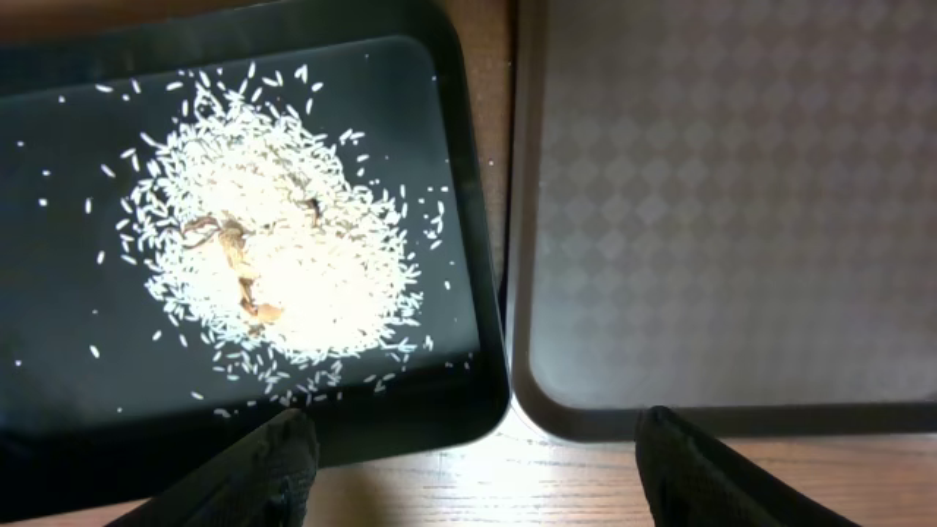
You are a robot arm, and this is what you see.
To get the tool pointing straight at the black tray at <90, 454>, which way do I go and by how much? (in m) Answer in JSON. Use signs: + is right and down.
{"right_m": -0.196, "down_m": 0.123}
Camera-to-black tray at <90, 454> range? (in m) Answer in JSON.
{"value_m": 0.242}
